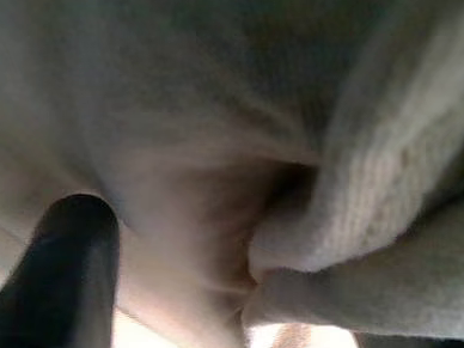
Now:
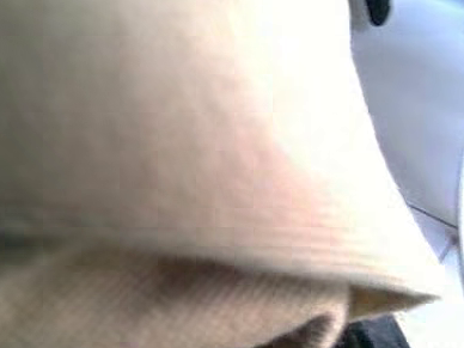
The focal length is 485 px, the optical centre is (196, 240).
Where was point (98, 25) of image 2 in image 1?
out of view
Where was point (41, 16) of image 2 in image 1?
out of view
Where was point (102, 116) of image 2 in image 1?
out of view
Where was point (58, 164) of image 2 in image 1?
out of view
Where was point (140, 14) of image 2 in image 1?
out of view
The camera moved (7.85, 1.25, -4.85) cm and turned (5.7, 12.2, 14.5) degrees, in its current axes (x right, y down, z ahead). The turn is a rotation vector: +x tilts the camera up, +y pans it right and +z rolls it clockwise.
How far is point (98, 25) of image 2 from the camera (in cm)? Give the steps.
Match in image 1: out of view, so can't triangulate
Estimated depth ≈ 7.4 cm
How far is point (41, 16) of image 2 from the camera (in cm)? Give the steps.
Match in image 1: out of view, so can't triangulate
Estimated depth ≈ 7.3 cm
